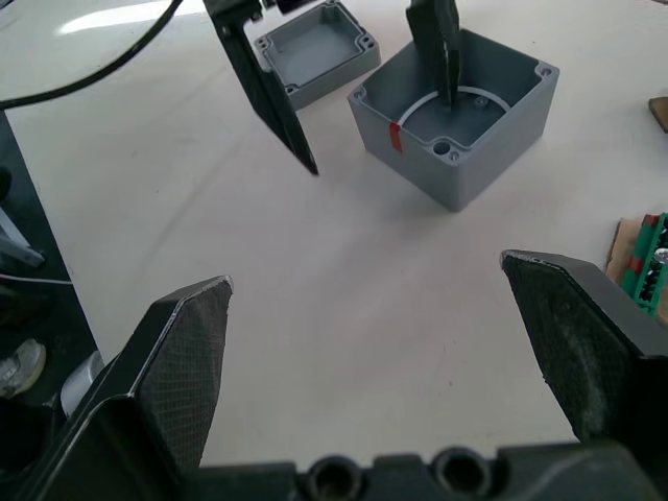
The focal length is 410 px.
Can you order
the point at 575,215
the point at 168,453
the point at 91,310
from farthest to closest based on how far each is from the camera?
the point at 91,310 → the point at 575,215 → the point at 168,453

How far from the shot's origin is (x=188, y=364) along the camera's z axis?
0.08 metres

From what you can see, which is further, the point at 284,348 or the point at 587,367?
the point at 284,348

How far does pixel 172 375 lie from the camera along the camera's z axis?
7.0 centimetres

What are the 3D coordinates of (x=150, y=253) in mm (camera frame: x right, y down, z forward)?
(-110, 3, 244)

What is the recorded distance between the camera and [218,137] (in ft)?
0.89

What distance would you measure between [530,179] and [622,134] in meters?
0.05

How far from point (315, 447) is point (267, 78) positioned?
0.16m

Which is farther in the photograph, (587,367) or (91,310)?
(91,310)

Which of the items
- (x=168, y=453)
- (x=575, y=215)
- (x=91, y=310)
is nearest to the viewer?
(x=168, y=453)

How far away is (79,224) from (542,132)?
0.29 metres

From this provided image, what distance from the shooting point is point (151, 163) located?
0.28m

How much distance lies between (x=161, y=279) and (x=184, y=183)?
6.6 centimetres

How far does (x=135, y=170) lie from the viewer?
0.28 metres

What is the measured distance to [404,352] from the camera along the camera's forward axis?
18.2 centimetres

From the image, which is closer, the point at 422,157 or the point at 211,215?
the point at 422,157

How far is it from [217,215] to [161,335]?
0.18 m

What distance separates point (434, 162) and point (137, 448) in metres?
0.16

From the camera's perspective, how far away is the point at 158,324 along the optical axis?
0.07 m

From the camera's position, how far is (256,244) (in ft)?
0.74

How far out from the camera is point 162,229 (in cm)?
25.0

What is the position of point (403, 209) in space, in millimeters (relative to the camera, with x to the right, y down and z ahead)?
(36, -20, 216)

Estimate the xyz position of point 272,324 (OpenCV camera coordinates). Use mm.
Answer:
(-30, 38, 202)
